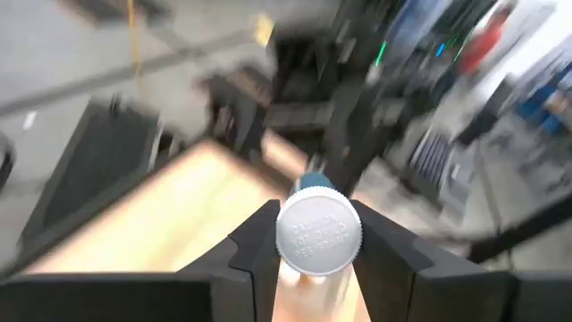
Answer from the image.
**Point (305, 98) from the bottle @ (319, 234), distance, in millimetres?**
Somewhere around 200 millimetres.

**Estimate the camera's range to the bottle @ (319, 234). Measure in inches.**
It's about 3.4 inches away.

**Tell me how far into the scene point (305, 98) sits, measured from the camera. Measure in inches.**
Roughly 10.6 inches.

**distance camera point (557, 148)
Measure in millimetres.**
I'd say 4307 millimetres.

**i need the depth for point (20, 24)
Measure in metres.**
I'd estimate 1.952 metres.

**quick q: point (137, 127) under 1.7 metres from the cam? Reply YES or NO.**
YES

